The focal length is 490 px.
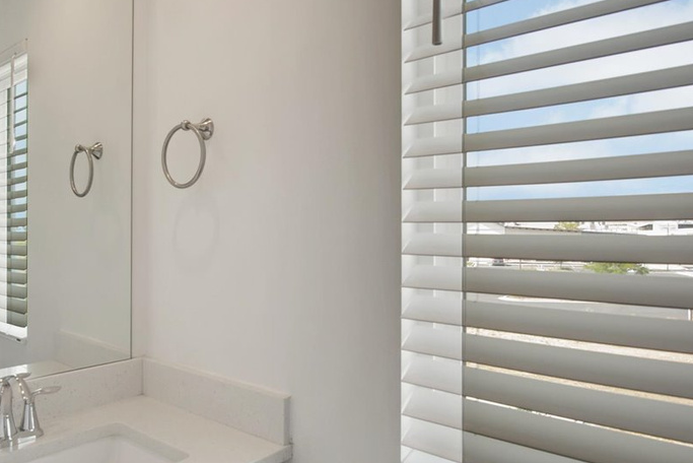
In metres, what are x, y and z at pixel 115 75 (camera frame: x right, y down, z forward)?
(-0.72, -0.48, 1.49)

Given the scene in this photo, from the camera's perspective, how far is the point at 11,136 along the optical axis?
1.28 meters

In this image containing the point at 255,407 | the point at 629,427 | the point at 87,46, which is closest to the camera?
the point at 629,427

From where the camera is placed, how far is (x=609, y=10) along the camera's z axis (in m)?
0.78

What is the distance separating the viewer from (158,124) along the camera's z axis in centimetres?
149

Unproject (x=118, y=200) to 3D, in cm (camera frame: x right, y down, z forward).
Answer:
(-71, -9, 148)

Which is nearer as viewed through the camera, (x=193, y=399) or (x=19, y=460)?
(x=19, y=460)

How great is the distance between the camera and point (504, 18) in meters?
0.88

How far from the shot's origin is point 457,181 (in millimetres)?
906

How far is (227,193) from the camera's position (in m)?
1.27

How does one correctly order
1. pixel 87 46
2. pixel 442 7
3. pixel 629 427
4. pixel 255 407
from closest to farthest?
pixel 629 427 → pixel 442 7 → pixel 255 407 → pixel 87 46

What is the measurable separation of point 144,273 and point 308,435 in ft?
2.52

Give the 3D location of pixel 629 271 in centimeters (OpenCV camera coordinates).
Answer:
(42, 6, 75)

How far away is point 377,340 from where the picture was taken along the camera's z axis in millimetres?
995

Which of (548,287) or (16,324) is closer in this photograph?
(548,287)

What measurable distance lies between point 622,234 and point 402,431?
0.52m

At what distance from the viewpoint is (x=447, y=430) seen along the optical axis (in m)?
0.90

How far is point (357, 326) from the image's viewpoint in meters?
1.03

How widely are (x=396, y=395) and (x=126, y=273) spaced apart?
0.97 metres

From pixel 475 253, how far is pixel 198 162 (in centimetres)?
82

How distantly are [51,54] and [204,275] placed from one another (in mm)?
757

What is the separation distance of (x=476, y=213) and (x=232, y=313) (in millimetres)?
685
